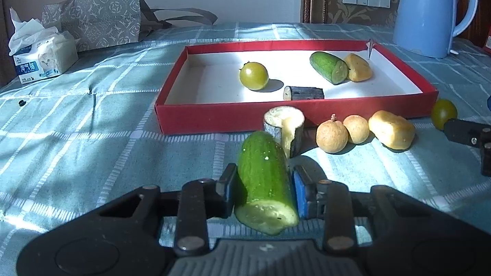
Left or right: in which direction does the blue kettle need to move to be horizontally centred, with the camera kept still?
left

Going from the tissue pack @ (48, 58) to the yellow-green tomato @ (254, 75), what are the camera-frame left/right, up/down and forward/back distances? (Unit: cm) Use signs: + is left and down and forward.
-41.3, 5.9, -5.9

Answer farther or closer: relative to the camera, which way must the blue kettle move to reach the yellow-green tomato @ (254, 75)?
closer

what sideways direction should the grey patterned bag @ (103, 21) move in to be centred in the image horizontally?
right

